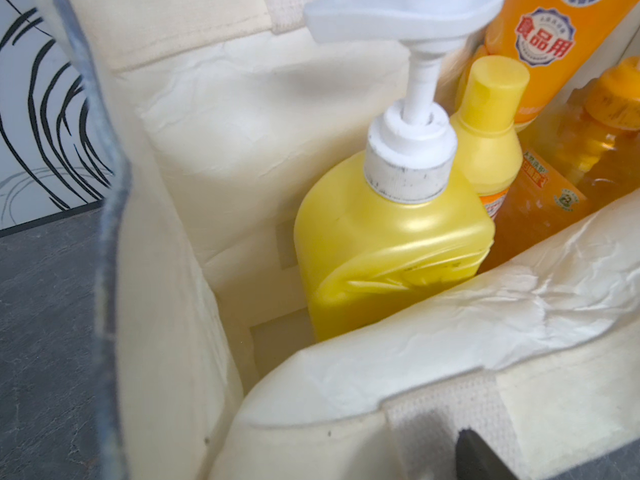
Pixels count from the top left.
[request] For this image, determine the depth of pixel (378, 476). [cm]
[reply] Approximately 8.3 cm.
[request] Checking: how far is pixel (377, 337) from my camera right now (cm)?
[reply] Maybe 10.5 cm.
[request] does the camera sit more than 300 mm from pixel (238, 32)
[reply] no
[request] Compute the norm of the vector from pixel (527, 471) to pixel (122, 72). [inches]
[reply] It comes to 6.6 in.
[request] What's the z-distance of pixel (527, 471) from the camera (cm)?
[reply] Looks like 8.2 cm.
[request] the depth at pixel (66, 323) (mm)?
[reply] That's 370 mm.
